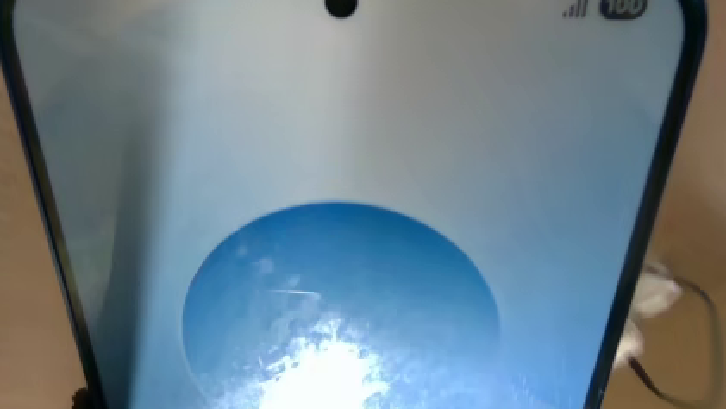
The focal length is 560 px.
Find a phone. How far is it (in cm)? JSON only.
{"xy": [350, 132], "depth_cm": 6.4}
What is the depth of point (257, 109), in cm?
6.3
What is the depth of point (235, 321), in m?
0.075
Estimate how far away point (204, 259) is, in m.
0.071
